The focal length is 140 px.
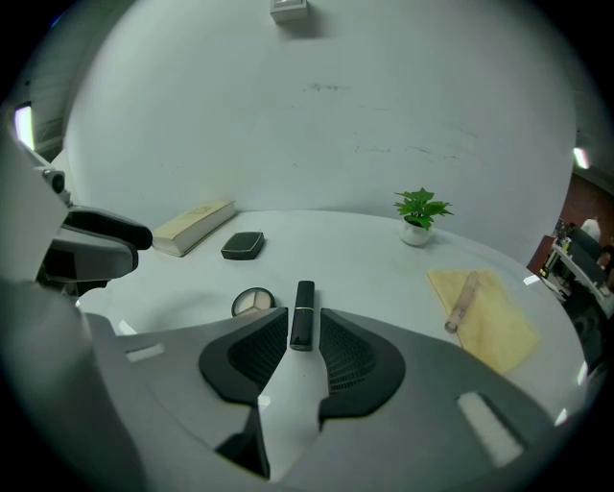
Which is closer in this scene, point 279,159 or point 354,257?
point 354,257

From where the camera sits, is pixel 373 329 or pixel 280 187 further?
pixel 280 187

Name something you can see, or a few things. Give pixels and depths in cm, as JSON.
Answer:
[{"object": "round eyeshadow compact", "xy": [252, 302], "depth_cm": 15.2}, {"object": "black lipstick", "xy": [304, 313], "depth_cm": 13.3}, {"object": "square black compact", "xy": [244, 245], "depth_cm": 24.5}]

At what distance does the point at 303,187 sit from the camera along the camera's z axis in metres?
0.381

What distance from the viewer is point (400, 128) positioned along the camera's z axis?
0.266 meters

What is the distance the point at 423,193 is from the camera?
0.226 meters

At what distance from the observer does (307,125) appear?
0.295 metres

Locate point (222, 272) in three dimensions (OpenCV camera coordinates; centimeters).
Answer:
(-14.0, 5.0, 21.6)

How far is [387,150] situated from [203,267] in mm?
483

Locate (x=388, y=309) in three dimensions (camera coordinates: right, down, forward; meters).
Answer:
(0.095, 0.080, 0.148)

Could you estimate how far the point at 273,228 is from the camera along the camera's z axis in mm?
331

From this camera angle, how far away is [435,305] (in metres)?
0.140

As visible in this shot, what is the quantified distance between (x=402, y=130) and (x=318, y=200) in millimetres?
290

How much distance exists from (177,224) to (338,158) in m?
0.432

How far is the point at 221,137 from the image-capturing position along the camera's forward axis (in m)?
0.319

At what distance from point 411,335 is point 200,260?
0.320 metres

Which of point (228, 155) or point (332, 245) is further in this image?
point (228, 155)

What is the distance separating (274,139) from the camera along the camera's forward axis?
32.0 centimetres
